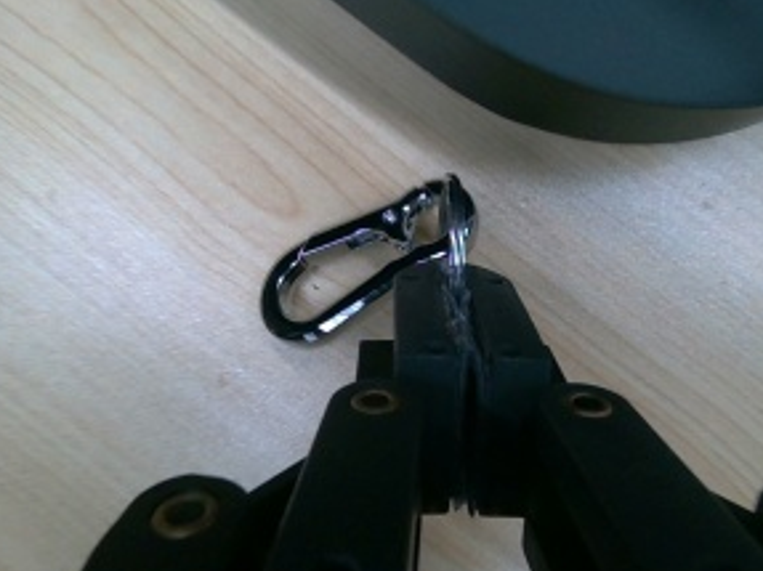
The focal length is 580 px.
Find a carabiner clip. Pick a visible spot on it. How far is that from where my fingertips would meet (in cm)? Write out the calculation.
Where the fingertips would meet: pixel (446, 325), depth ≈ 11.2 cm
Carabiner clip: pixel (386, 227), depth ≈ 12.5 cm
Forward = object depth - fingertip depth = 12.5 - 11.2 = 1.3 cm
Right of the fingertips ≈ -1.2 cm
Down from the fingertips ≈ -2.1 cm
Distance = √(forward² + right² + down²) = √(1.3² + (-1.2)² + (-2.1)²) = 2.7 cm
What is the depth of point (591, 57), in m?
0.125
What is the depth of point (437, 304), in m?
0.093
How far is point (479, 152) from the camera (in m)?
0.127
